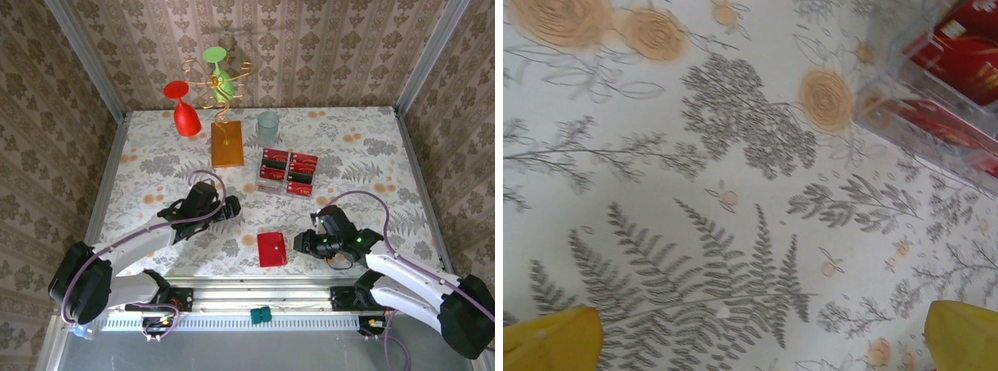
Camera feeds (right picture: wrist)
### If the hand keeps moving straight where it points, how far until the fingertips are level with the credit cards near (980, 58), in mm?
about 149 mm

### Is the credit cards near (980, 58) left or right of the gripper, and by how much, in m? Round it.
0.14 m to the right

